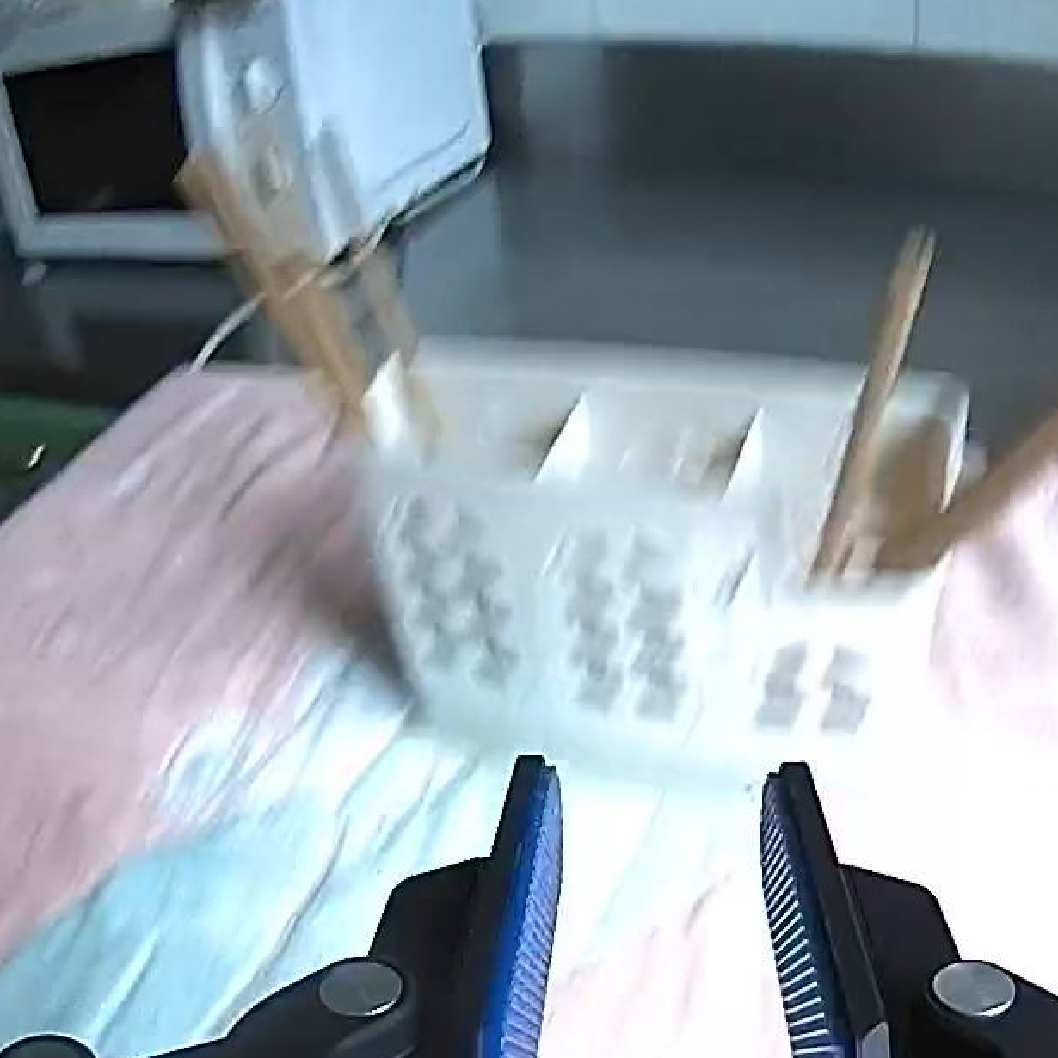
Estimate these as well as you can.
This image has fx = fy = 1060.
- Relative to the microwave at (331, 83), is the dish rack at (589, 532) on the left or the right in the image?
- right
- Quick check: is the dish rack at (589, 532) less than 8.3 cm wide? (yes/no)
- no
- Relative to where the dish rack at (589, 532) is in the frame, is the microwave at (331, 83) up or down?
- up
